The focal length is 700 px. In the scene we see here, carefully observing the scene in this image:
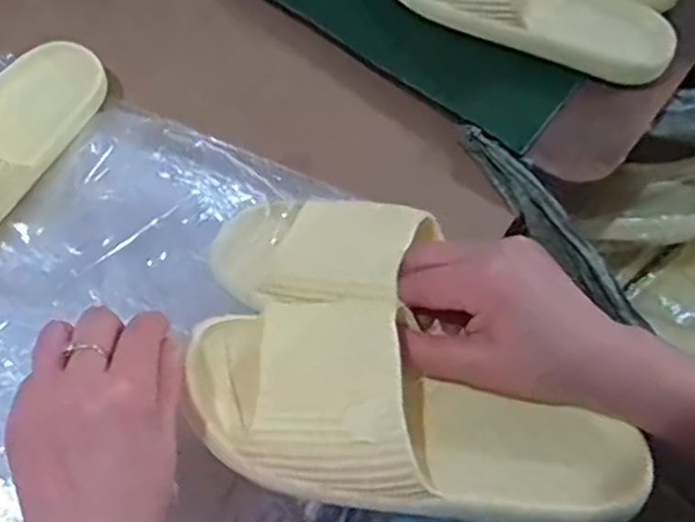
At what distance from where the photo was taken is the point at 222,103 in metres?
0.615

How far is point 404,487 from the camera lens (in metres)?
0.362

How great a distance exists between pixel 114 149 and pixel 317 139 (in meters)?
0.181

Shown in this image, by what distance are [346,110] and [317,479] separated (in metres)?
0.340

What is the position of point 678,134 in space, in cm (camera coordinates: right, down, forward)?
(28.7, -11.4, 67.3)

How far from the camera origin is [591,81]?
0.632m

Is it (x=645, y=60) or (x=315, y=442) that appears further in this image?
(x=645, y=60)

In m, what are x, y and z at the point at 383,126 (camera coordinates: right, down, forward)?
(0.026, -0.114, 0.595)

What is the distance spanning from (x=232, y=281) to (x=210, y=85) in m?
0.248

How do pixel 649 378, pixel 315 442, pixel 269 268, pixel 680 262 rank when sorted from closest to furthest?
pixel 315 442 < pixel 649 378 < pixel 269 268 < pixel 680 262

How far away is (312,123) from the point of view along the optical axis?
0.608m

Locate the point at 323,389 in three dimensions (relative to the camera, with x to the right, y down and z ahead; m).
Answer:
(-0.015, 0.066, 0.364)

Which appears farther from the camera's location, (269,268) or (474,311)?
(269,268)

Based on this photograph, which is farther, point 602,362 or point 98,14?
point 98,14

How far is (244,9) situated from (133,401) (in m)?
0.430

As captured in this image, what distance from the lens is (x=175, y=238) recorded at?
50.0 cm

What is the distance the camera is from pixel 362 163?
60.1cm

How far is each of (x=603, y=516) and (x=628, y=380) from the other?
0.070m

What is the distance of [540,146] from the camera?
1.919 feet

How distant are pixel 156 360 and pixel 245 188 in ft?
0.691

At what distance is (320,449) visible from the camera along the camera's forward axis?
1.165ft

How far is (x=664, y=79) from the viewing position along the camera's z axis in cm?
65.6

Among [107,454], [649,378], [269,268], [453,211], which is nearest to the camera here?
[107,454]
